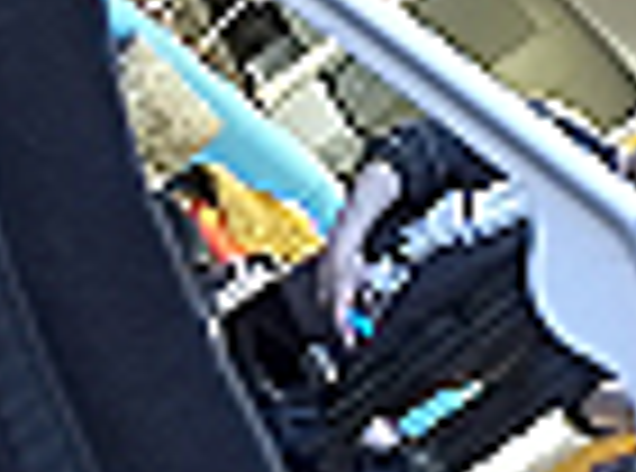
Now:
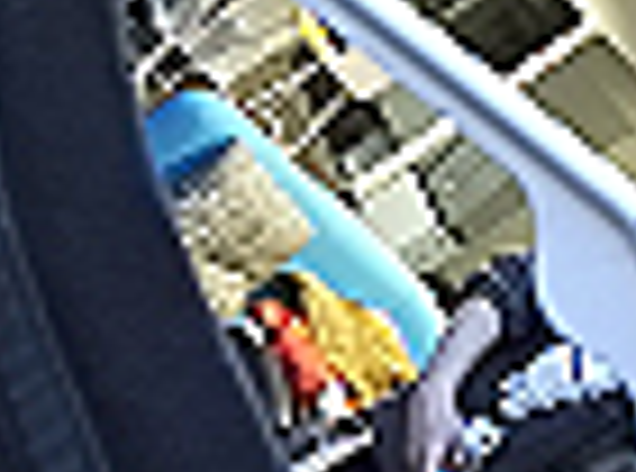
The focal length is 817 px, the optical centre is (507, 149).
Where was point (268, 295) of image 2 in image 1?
[180, 185]
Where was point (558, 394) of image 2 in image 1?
[455, 235]
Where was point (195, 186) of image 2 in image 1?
hidden
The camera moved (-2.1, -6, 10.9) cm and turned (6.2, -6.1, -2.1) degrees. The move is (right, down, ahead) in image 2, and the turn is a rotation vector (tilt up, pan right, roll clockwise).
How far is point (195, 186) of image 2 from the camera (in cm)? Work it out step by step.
Match in image 1: hidden, so can't triangulate
Depth by eye ≈ 180.6 cm
